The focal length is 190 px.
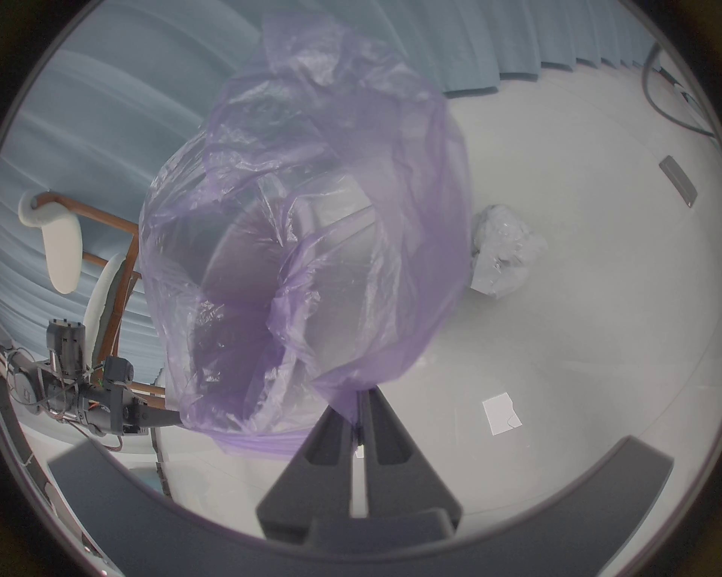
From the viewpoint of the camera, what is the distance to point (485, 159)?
0.871 feet

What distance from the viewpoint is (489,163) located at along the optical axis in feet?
0.866

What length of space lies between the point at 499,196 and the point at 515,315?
19.3cm

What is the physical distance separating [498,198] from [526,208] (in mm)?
51

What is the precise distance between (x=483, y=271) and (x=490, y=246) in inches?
1.30

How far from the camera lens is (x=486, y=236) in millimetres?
219

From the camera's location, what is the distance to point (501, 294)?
220mm

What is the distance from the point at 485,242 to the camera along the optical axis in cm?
22.0

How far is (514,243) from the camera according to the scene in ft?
0.660

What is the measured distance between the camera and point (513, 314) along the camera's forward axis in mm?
218

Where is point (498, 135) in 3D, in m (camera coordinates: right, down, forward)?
(0.270, -0.300, 0.266)

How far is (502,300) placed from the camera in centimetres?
22.7

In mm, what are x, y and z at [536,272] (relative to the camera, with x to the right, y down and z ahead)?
(246, -23, 212)

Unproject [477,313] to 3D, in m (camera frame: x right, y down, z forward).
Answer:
(0.155, 0.032, 0.233)

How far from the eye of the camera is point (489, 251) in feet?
0.720
